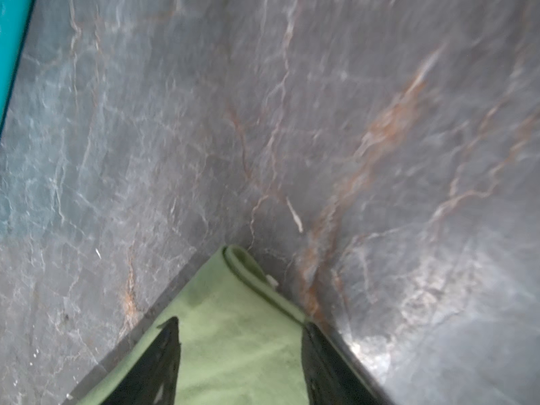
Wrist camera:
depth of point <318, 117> From where the picture was taken, point <318, 117> is about 9.2cm away.
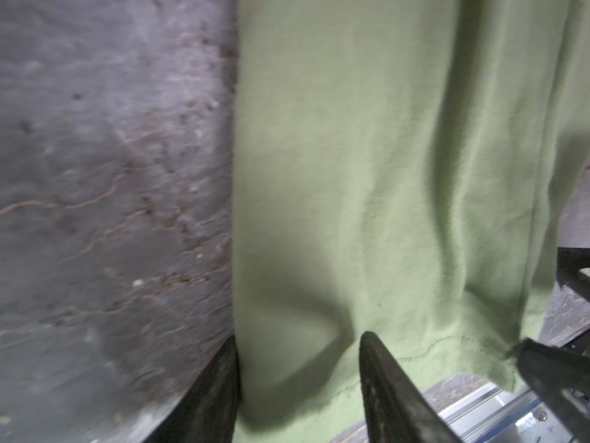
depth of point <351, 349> From where the picture was taken, point <351, 349> is about 10.9cm away.
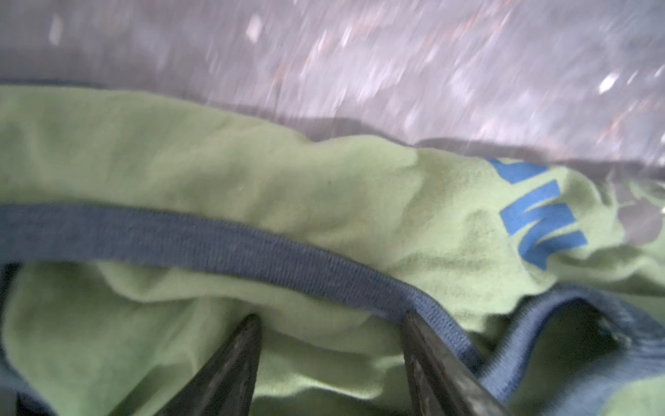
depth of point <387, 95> From where the picture was taken, point <387, 95> is about 9.9cm away.
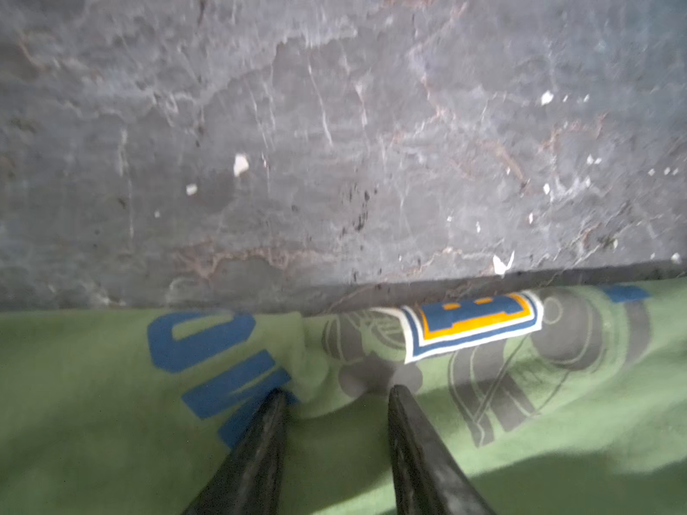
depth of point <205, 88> From where the picture was taken, point <205, 88> is about 8.9cm away.
